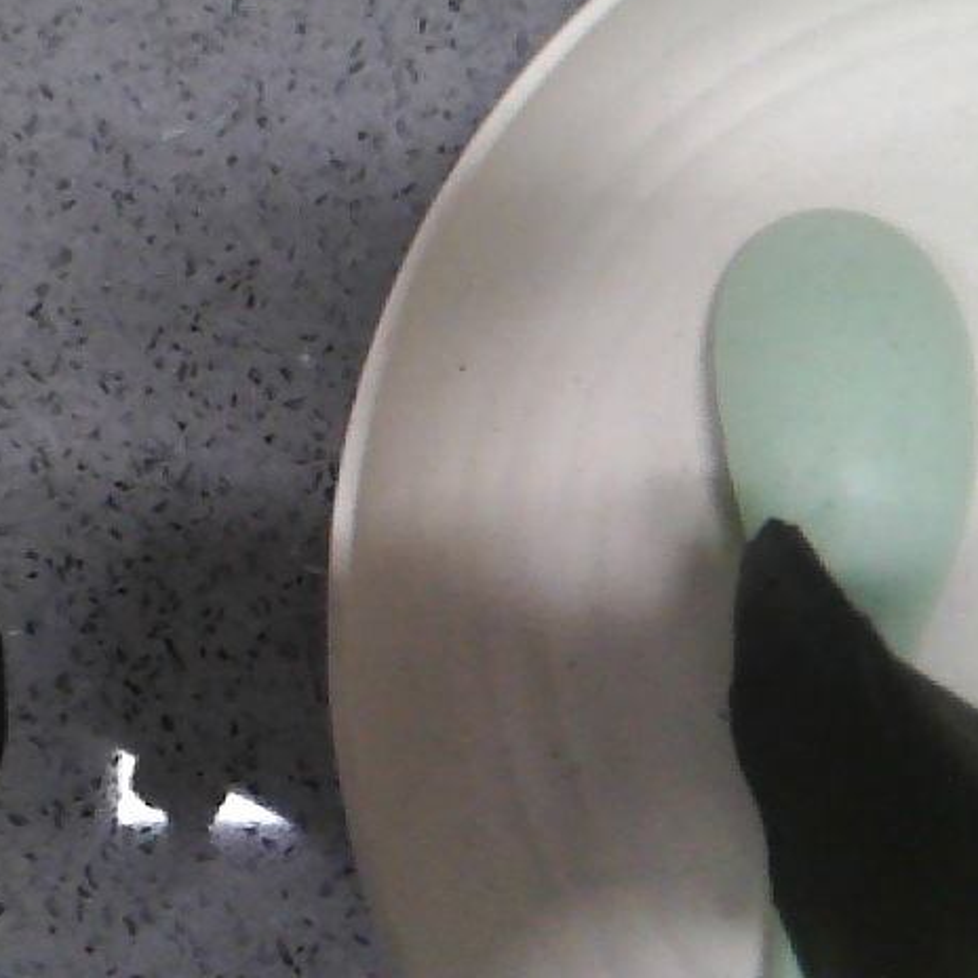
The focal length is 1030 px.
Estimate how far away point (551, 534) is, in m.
0.152
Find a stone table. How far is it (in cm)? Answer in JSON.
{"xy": [34, 283], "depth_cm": 17.1}
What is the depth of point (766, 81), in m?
0.156
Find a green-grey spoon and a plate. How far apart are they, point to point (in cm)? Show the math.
Green-grey spoon: at (846, 420), depth: about 14.5 cm
Plate: at (561, 601), depth: about 15.2 cm
Difference across the image: about 4.7 cm
Depth difference = 15.2 - 14.5 = 0.7 cm
Distance = sqrt(difference across the image^2 + depth difference^2) = sqrt(4.7^2 + 0.7^2) = 4.8 cm
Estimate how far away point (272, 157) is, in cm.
17.2
